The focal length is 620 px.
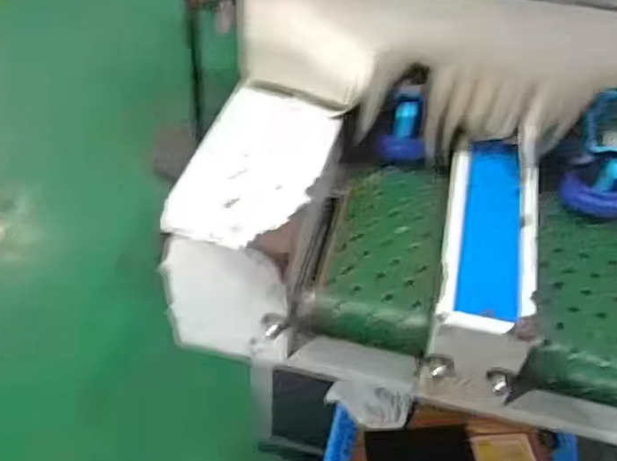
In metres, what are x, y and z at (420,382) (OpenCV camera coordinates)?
(0.131, 0.179, 0.734)

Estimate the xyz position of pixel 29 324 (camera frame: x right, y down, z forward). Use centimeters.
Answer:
(-81.4, 27.4, 181.1)

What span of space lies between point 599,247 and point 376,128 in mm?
333

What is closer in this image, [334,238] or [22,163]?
[334,238]

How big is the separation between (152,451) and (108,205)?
2.501 feet

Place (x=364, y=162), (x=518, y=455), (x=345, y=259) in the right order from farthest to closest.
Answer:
(x=518, y=455)
(x=364, y=162)
(x=345, y=259)

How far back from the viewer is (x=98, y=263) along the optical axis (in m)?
1.931

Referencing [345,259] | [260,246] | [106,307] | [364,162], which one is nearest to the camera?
[260,246]

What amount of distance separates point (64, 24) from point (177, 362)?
108.7 centimetres

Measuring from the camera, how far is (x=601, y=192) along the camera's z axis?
0.810 metres

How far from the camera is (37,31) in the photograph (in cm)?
187.1

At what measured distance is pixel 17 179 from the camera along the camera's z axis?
1.950 m

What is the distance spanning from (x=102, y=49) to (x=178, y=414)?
1.129m

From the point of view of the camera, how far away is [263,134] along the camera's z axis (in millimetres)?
793

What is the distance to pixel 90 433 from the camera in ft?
5.898

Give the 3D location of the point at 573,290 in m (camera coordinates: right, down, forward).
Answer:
(0.323, 0.073, 0.764)

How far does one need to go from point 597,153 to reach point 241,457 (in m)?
1.104

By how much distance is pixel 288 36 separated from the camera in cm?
81.4

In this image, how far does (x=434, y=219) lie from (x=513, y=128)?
0.157 meters

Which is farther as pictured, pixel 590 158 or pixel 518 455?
pixel 518 455

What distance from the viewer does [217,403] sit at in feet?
6.163

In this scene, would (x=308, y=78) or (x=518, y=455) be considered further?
(x=518, y=455)

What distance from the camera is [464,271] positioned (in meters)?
0.759
